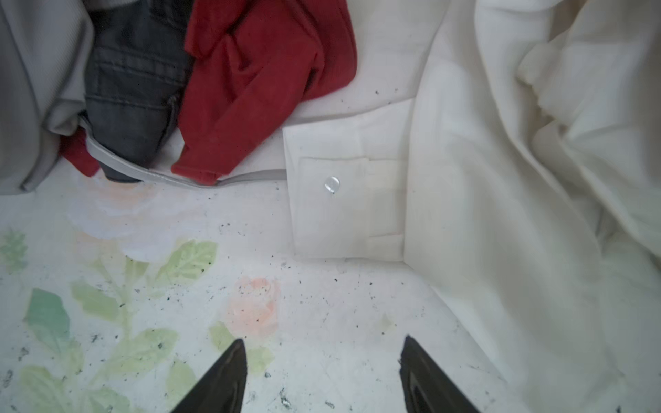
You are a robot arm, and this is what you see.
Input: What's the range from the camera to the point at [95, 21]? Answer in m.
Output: 0.145m, roughly.
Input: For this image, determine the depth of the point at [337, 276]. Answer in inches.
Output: I'd say 7.2in.
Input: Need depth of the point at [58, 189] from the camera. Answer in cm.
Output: 19.2cm, roughly.
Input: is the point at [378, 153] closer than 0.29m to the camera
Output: Yes.
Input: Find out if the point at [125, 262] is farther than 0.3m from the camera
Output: No.
